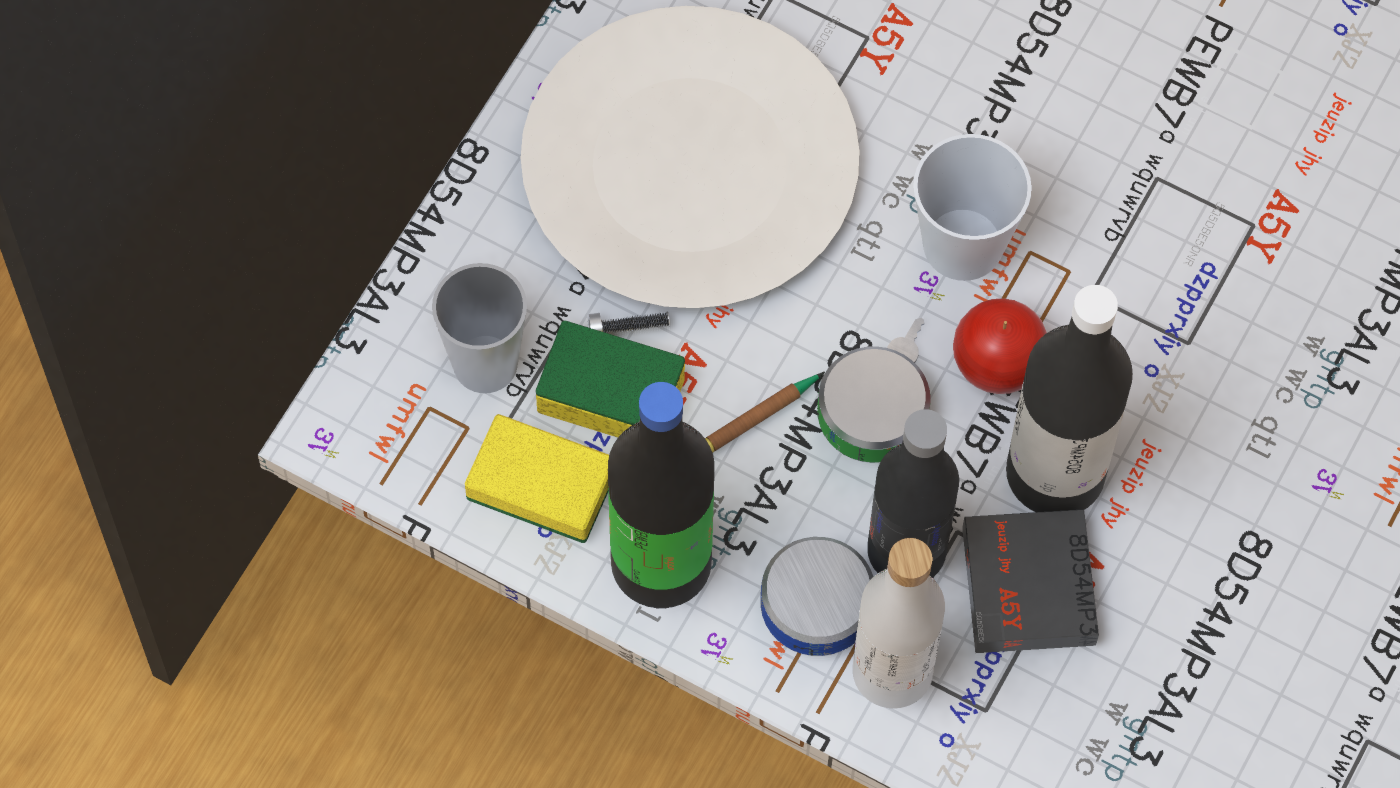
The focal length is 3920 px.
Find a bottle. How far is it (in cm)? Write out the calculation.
Location: (1070, 409)
Opposite edges: (1022, 388), (1123, 410)
Apparent span = √((1123 - 1022)² + (410 - 388)²) = 103 px
Physical span ≈ 7.3 cm
Distance from the camera = focal length · physical span / apparent span = 3920 · 7.3 / 103 = 277.8 cm
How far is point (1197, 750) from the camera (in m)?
2.894
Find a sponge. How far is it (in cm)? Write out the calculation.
Location: (601, 378)
Opposite edges: (596, 430), (624, 338)
Apparent span = √((624 - 596)² + (430 - 338)²) = 96 px
Physical span ≈ 7.4 cm
Distance from the camera = focal length · physical span / apparent span = 3920 · 7.4 / 96 = 302.2 cm
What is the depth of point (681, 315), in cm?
303.1
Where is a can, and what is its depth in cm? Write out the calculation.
Location: (870, 401)
Opposite edges: (832, 445), (905, 356)
Apparent span = √((905 - 832)² + (445 - 356)²) = 115 px
Physical span ≈ 8.9 cm
Distance from the camera = focal length · physical span / apparent span = 3920 · 8.9 / 115 = 303.4 cm
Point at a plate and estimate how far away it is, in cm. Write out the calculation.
Location: (690, 156)
Opposite edges: (521, 157), (858, 157)
Apparent span = 858 - 521 = 337 px
Physical span ≈ 26.3 cm
Distance from the camera = focal length · physical span / apparent span = 3920 · 26.3 / 337 = 305.9 cm
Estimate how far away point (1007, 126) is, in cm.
309.9
